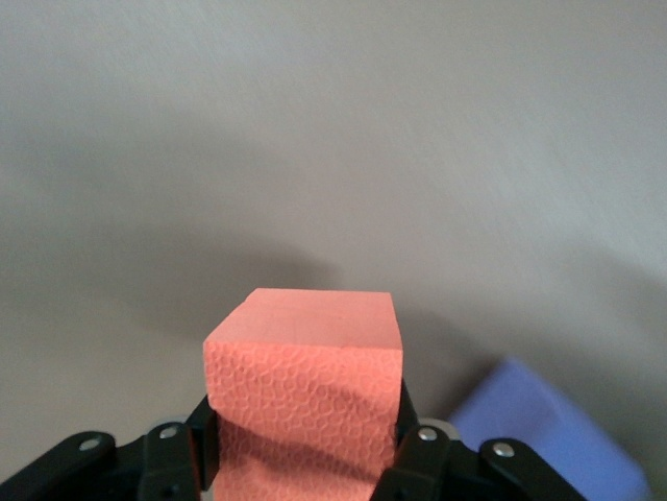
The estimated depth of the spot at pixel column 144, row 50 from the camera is twenty-one centimetres.
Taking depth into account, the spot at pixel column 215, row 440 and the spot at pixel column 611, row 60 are twenty-five centimetres apart.
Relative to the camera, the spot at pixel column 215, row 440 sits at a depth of thirteen centimetres.
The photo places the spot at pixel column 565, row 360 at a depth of twenty-four centimetres.
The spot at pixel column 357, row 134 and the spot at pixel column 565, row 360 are eighteen centimetres apart.
